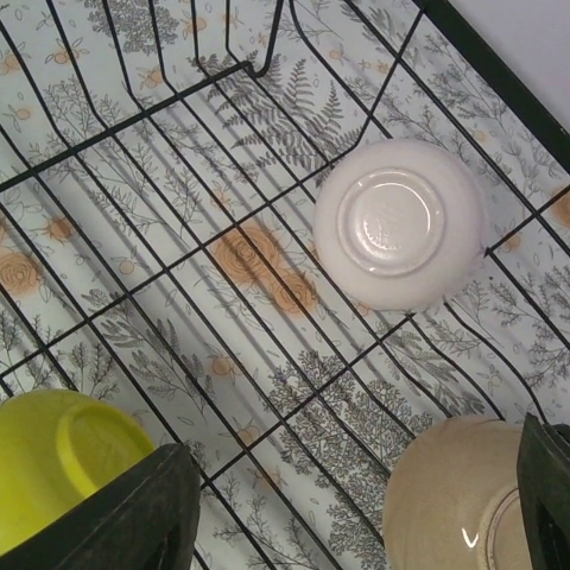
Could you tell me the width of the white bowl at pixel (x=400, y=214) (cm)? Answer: 9.8 cm.
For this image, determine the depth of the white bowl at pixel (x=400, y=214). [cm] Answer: 28.2 cm.
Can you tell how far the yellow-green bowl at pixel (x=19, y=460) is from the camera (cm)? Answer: 18.5 cm.
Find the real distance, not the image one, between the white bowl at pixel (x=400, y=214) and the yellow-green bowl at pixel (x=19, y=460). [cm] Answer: 20.6 cm.
